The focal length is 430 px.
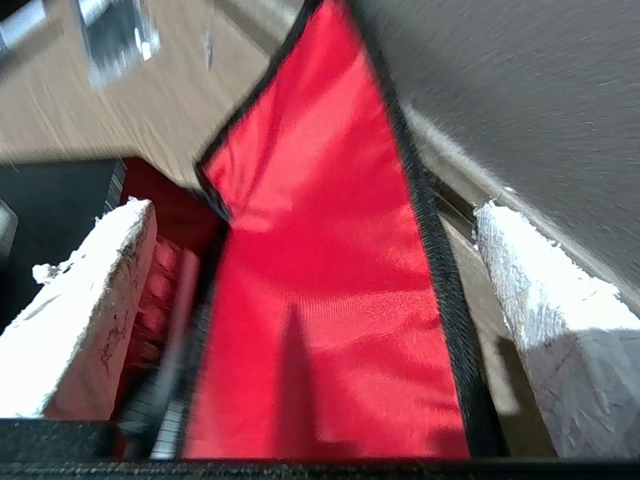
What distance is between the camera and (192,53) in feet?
1.542

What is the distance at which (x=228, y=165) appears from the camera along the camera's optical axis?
321mm

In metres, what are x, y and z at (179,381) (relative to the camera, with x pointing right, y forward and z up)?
(-0.090, 0.270, -0.091)

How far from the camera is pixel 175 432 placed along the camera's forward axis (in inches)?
10.14

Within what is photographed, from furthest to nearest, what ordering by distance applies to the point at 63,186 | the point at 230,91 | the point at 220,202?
the point at 230,91, the point at 220,202, the point at 63,186

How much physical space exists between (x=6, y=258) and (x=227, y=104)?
26.4 centimetres

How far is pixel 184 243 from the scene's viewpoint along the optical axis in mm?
284

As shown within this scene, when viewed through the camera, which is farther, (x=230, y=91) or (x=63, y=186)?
(x=230, y=91)

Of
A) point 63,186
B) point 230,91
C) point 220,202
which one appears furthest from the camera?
point 230,91

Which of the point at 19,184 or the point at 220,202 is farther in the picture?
the point at 220,202

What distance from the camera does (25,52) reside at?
57.4 cm

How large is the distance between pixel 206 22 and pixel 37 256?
1.172 feet

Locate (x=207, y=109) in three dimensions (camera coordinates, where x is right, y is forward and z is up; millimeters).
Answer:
(-116, 438, 135)

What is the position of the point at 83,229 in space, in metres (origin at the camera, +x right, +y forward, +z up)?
(-0.131, 0.227, 0.006)

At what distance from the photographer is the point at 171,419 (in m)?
0.258

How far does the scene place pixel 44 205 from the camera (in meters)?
0.240

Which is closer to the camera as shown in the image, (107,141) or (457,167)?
(457,167)

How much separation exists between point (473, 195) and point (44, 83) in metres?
0.561

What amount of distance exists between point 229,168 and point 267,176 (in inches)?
1.46

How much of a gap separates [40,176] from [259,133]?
0.142 m

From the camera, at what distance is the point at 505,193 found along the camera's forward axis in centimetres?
25.1

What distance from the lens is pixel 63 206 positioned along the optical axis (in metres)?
0.236

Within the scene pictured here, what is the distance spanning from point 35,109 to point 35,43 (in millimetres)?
121
